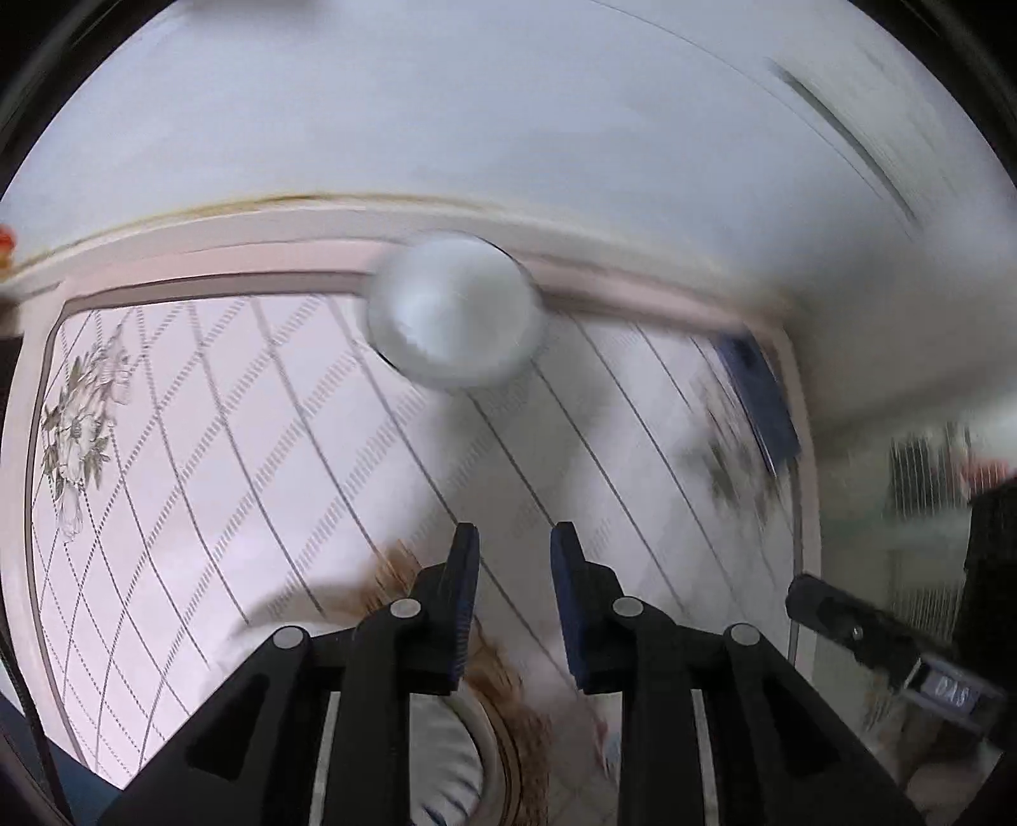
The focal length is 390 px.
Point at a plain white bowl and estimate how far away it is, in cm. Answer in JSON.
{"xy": [453, 314], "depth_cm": 28.7}
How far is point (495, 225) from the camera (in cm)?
29.4
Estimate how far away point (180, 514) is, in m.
0.20
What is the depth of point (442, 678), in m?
0.07
